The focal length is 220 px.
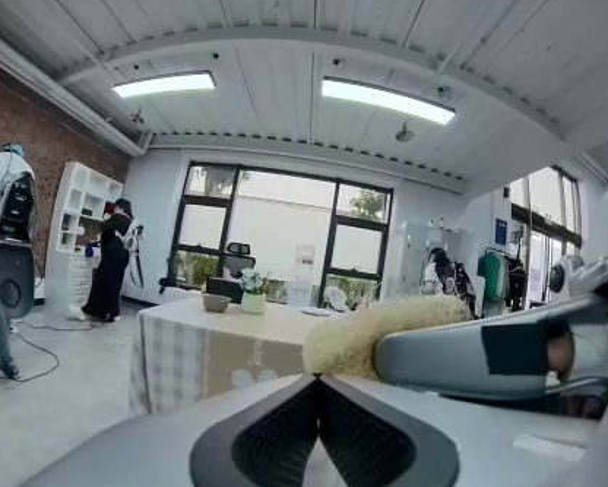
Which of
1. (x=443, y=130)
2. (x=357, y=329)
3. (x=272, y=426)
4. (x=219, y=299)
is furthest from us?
(x=443, y=130)

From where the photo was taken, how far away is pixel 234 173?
3.706 meters

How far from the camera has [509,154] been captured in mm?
2173

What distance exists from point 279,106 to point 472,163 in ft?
9.217

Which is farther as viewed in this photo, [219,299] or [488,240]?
[488,240]

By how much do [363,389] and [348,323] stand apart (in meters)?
0.045

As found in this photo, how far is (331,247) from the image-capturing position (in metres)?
3.525

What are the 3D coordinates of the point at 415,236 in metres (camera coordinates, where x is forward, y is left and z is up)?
(2.801, -1.520, 0.125)

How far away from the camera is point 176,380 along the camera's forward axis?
55.4cm

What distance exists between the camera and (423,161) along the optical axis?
10.167 ft

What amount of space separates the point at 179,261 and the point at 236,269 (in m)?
1.243

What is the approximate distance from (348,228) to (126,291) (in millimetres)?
3917

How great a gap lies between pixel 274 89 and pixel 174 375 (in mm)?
2759

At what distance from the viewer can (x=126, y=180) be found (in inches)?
134.64

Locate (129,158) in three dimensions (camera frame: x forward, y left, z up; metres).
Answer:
(3.365, 3.136, 1.592)

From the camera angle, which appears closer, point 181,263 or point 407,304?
point 407,304

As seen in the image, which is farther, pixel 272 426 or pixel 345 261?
pixel 345 261

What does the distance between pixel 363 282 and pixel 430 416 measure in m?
3.570

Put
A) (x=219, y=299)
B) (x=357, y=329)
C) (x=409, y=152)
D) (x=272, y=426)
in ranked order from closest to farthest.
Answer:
(x=272, y=426) < (x=357, y=329) < (x=219, y=299) < (x=409, y=152)

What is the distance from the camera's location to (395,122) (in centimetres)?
242.8

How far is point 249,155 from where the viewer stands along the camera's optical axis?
3470 millimetres

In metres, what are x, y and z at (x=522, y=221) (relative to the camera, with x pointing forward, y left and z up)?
(3.556, -4.713, 0.624)

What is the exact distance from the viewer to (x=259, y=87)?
226.0 cm
